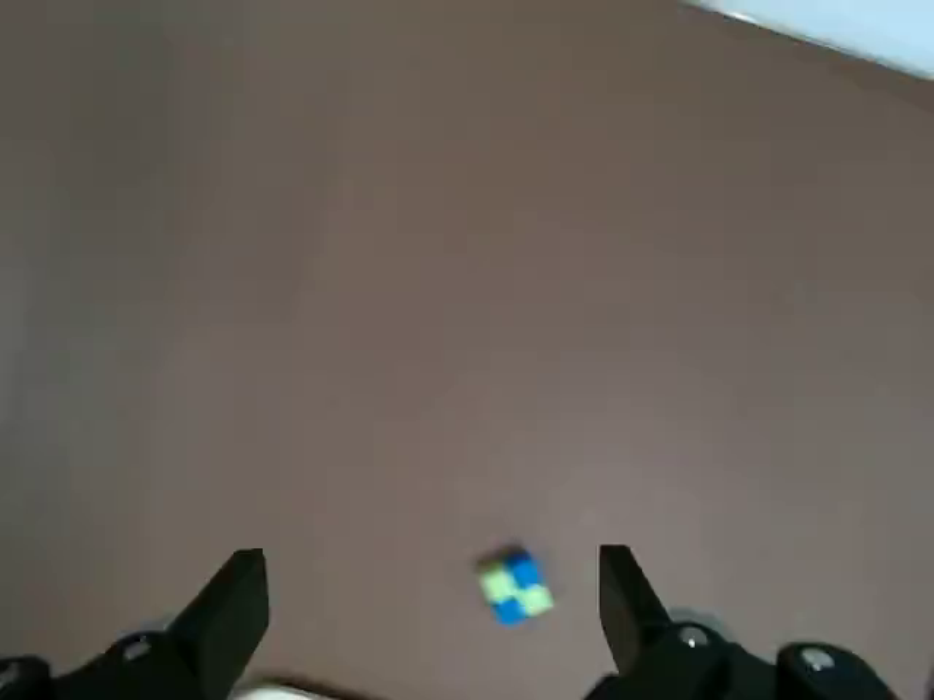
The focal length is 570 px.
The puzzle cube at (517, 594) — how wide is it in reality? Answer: 46 millimeters
